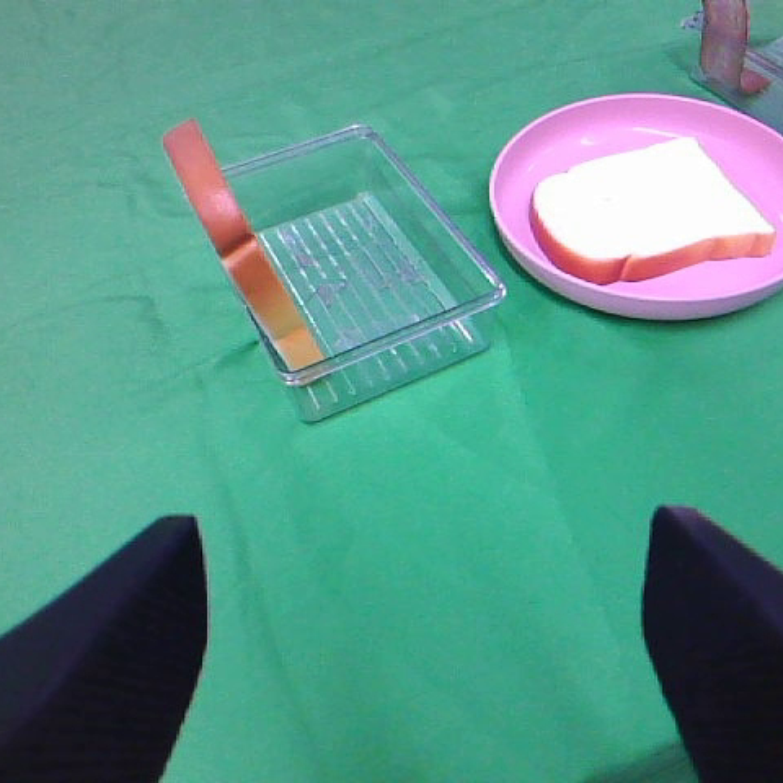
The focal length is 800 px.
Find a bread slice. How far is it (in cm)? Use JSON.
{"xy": [654, 211], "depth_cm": 50.7}
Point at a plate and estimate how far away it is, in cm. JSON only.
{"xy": [762, 163], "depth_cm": 54.7}
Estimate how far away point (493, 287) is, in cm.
44.1
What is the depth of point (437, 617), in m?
0.369
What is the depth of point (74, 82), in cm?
70.4
